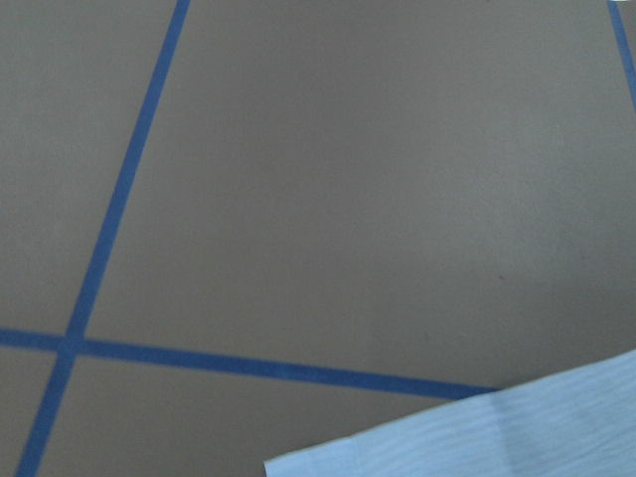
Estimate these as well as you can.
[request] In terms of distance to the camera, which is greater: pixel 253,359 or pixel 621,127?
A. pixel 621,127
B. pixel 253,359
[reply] A
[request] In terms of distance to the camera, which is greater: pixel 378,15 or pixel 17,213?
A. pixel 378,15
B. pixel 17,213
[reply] A
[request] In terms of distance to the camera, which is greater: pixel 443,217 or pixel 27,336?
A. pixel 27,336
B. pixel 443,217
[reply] B
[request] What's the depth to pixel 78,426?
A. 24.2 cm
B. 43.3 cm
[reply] A
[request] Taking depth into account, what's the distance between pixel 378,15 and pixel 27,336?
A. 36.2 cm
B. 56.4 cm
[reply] A
